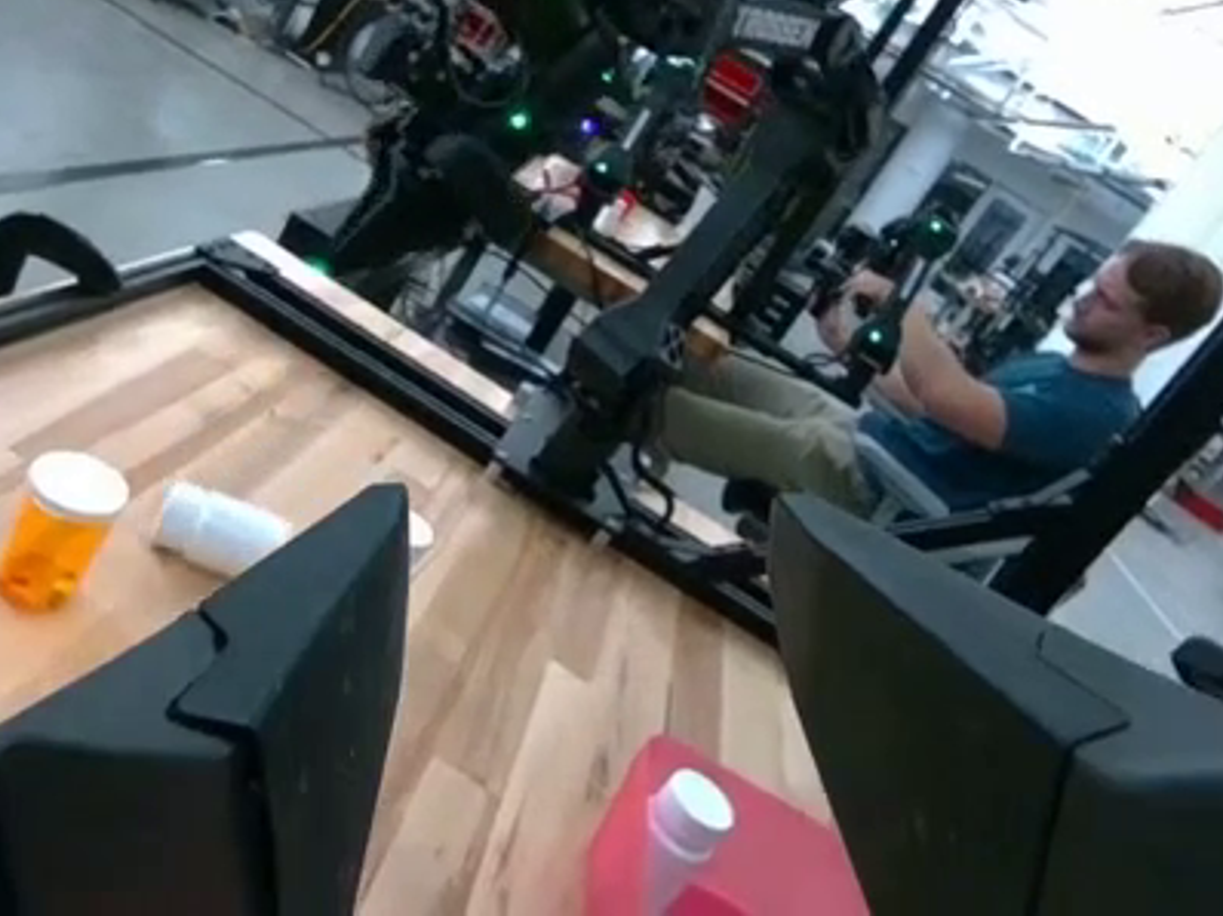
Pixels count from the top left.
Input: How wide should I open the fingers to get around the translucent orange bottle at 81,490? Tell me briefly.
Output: About 38 millimetres, judging by the image.
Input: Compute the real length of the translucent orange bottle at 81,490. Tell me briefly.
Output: My estimate is 77 millimetres.
